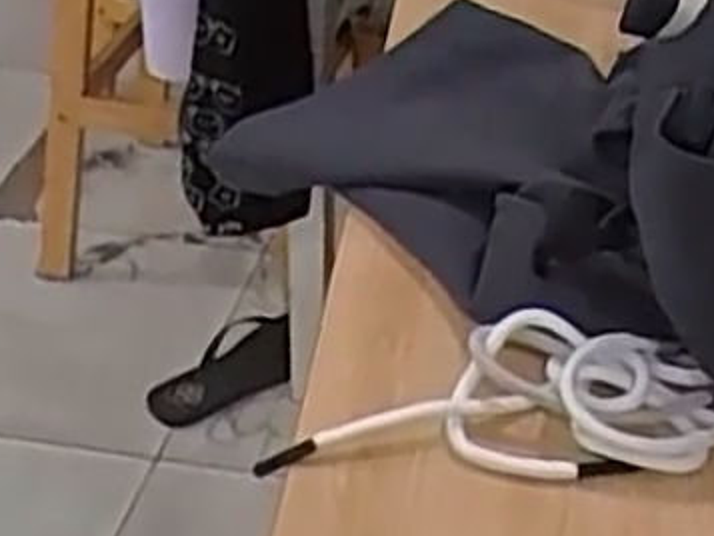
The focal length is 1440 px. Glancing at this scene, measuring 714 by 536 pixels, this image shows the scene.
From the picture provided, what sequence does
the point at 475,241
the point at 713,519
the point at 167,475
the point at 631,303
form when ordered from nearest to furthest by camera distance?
the point at 713,519, the point at 631,303, the point at 475,241, the point at 167,475

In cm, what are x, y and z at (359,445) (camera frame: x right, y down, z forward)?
(0.1, 6.4, 53.6)

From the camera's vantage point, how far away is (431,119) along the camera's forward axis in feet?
2.348

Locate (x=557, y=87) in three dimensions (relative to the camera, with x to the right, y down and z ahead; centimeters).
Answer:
(9.9, -9.0, 71.0)

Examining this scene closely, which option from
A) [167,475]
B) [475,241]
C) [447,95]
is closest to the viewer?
[475,241]

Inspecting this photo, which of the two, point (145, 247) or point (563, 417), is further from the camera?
point (145, 247)

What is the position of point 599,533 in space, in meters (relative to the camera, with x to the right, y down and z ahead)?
(0.084, 0.092, 0.505)

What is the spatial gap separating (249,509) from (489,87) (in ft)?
3.059

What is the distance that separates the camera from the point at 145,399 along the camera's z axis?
1694 mm

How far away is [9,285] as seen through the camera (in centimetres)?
191.3

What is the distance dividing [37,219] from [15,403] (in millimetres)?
358

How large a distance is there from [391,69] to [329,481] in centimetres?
29.8

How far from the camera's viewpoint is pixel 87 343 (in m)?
1.805

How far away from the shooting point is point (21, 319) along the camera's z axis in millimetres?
1863

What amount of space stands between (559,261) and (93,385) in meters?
1.224

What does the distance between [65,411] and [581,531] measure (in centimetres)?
126.4

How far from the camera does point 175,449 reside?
64.96 inches

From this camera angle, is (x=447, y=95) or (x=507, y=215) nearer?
(x=507, y=215)

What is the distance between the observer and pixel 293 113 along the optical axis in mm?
708

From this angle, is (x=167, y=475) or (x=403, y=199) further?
(x=167, y=475)

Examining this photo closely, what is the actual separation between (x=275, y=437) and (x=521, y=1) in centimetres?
86.4

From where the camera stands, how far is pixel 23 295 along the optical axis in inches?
74.78

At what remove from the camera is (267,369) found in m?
1.693
